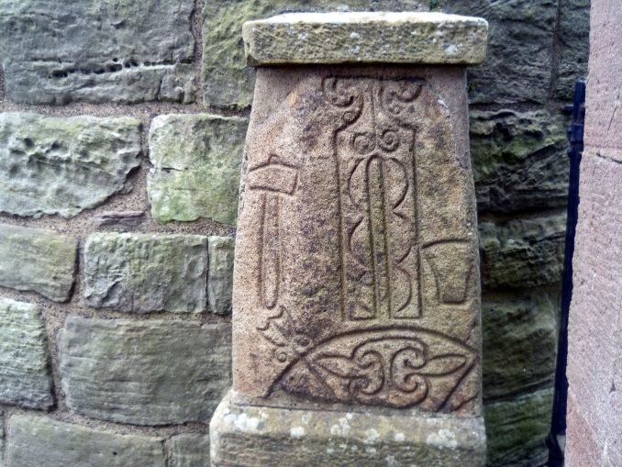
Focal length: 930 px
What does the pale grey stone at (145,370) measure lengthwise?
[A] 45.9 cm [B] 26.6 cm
[A] 45.9 cm
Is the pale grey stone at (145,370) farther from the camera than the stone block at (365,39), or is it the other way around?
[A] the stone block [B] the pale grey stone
[B] the pale grey stone
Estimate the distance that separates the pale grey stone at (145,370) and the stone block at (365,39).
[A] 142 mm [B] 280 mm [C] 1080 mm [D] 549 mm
[C] 1080 mm
